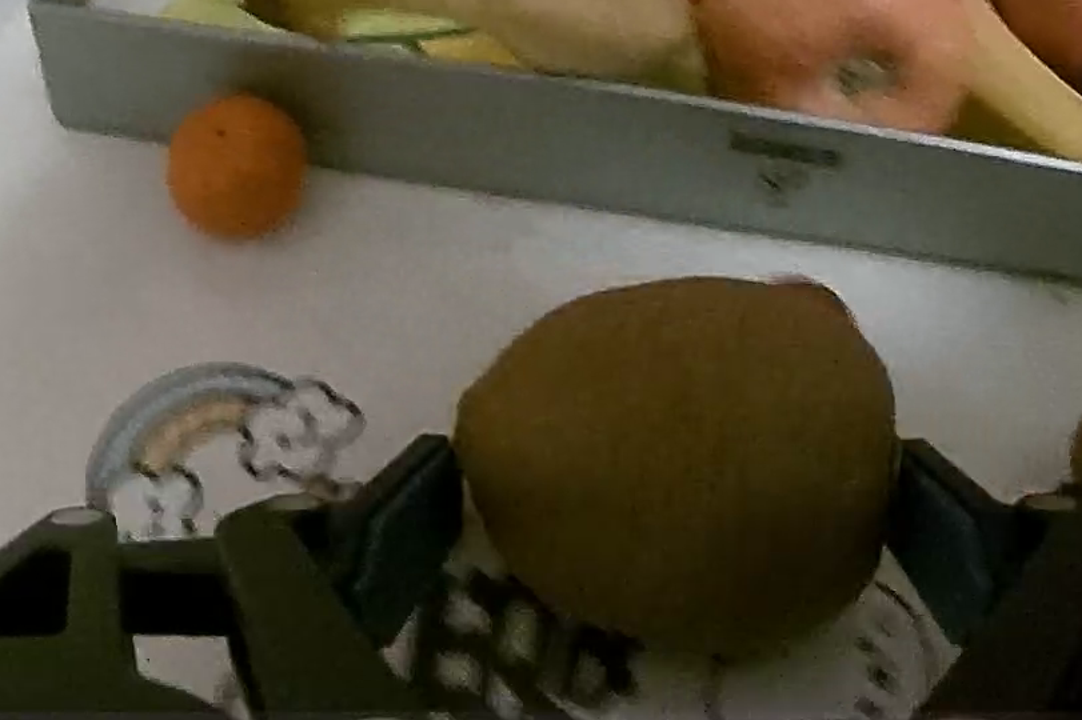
From the viewpoint of this photo, the kiwi at [679, 458] is 0.130 m away.
Edge to edge, the kiwi at [679, 458] spans 0.063 m.
The estimated distance from the kiwi at [679, 458] to the shallow grey tray at [124, 72] is 0.161 m.
From where the picture was taken, the shallow grey tray at [124, 72] is about 0.203 m away.
